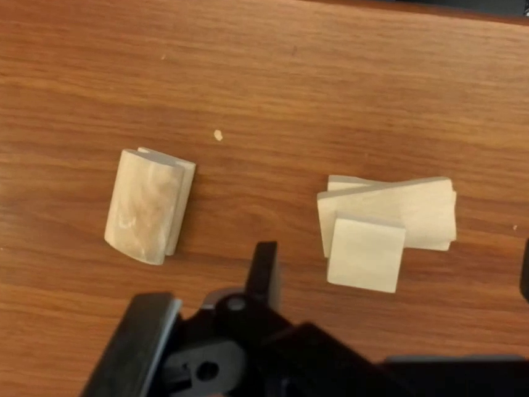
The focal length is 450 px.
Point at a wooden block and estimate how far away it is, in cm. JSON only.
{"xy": [366, 253], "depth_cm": 21.7}
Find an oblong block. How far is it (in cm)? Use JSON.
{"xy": [423, 212], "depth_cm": 22.1}
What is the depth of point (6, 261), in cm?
25.9
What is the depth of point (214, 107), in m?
0.257
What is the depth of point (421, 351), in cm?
27.1
